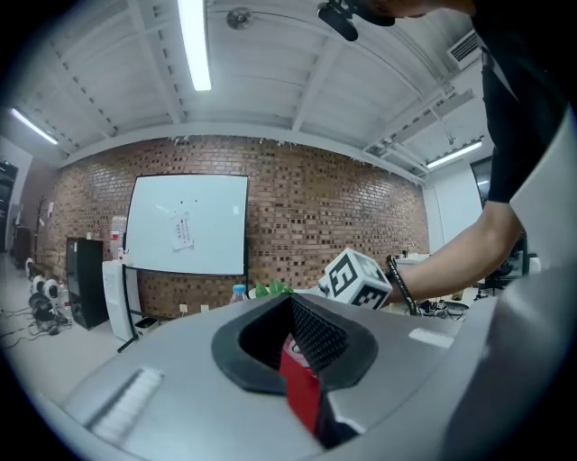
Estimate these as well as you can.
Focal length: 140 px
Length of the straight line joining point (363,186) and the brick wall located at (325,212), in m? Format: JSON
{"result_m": 0.92}
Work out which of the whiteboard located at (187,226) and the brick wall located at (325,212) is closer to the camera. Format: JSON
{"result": "whiteboard"}
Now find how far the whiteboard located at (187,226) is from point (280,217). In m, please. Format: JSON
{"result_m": 0.96}
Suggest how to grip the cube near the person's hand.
Grasp it gently by opposite faces.
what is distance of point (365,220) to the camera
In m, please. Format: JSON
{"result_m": 1.91}
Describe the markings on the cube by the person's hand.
It has black-and-white square marker patterns on its faces.
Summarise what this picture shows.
A fisheye view of a workshop-like room shows a person's arm reaching by a patterned cube over a grey surface, with a whiteboard and brick wall behind.
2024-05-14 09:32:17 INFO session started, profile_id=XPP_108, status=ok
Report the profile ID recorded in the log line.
XPP_108
